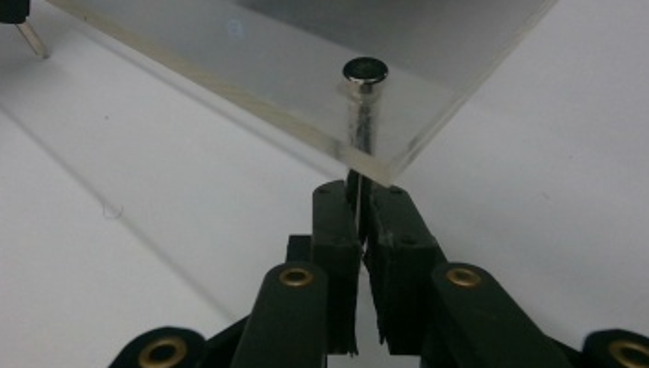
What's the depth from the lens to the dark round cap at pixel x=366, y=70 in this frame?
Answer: 9.0cm
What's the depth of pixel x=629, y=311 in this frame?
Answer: 10.9cm
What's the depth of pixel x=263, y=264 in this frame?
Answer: 13.3cm
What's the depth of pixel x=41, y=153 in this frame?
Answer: 17.9cm
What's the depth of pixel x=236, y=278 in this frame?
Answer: 13.2cm
